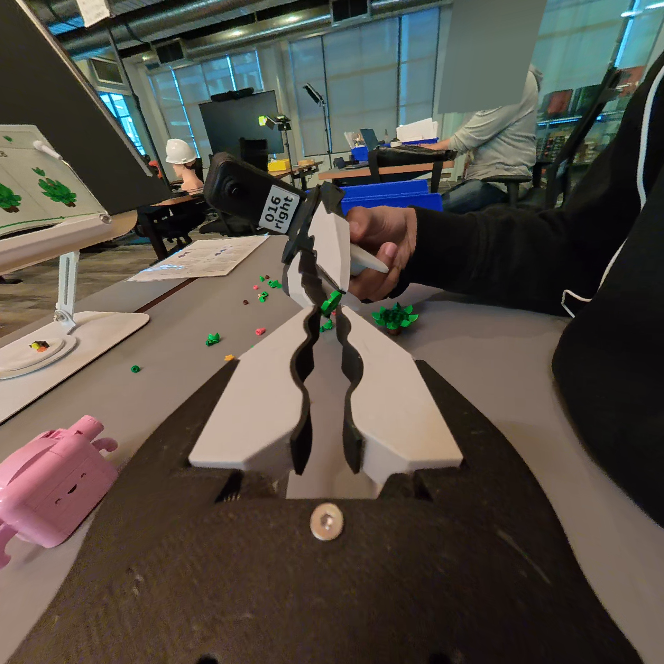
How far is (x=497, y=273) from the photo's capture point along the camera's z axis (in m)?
0.306

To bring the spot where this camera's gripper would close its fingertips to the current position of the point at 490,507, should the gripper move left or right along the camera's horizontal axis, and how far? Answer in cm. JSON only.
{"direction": "right", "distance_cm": 3.2}

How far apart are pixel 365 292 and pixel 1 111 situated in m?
0.410

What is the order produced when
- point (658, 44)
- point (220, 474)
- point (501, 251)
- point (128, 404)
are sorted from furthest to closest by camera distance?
point (658, 44), point (501, 251), point (128, 404), point (220, 474)

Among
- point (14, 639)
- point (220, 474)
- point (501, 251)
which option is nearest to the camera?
point (220, 474)

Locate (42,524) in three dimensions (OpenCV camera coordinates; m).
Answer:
(-0.164, 0.109, 0.158)

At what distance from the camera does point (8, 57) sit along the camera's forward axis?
299mm

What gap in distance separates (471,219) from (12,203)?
1.477ft

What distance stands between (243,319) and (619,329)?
1.209 feet

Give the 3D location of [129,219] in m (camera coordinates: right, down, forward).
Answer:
(-0.270, -0.150, 0.371)

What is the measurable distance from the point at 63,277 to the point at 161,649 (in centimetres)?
46.8

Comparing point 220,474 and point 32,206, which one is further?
point 32,206

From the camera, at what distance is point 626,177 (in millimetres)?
231

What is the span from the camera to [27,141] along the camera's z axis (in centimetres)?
29.3

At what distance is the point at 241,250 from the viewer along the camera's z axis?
66.3 centimetres

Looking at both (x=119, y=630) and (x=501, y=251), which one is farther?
(x=501, y=251)

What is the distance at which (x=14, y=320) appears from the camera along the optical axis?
220.2 centimetres

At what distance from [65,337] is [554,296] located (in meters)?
0.604

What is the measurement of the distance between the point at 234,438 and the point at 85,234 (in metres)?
0.367

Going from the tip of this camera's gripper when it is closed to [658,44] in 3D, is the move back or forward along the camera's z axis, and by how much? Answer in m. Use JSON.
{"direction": "forward", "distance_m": 2.206}

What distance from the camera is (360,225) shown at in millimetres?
228

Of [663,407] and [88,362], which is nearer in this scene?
[663,407]

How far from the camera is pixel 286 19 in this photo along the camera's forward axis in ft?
15.788

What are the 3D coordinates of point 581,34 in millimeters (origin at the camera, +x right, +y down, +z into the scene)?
(3554, -4228, 3962)

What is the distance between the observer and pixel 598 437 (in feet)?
0.564

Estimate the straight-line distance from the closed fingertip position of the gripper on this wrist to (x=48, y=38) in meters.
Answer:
0.527

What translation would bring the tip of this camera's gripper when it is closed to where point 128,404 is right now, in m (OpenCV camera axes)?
(-0.193, 0.083, 0.111)
